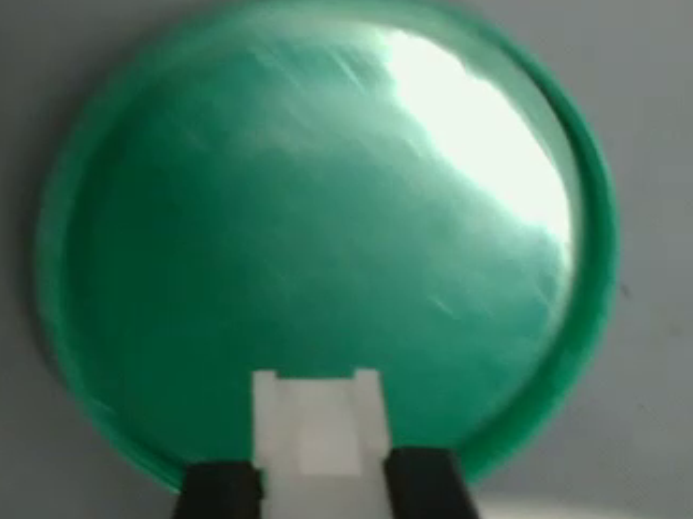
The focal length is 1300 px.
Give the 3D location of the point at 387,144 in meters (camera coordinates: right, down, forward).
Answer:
(0.006, -0.017, 0.193)

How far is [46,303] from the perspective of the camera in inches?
7.75

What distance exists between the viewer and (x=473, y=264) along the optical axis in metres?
0.20

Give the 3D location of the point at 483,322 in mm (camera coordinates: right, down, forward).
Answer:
(21, 10, 204)

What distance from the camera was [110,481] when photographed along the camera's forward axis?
21.2 cm

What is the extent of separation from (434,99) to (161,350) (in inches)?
2.23

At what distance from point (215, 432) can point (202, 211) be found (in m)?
0.04

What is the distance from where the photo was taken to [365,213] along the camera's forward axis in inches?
7.73

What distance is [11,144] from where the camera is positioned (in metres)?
0.19

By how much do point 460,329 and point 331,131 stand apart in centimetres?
3.8

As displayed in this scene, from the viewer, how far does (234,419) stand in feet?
0.67

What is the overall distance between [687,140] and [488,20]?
0.119 feet

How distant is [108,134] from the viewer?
18.9 cm

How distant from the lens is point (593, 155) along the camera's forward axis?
0.20 m

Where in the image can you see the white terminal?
(320, 509)
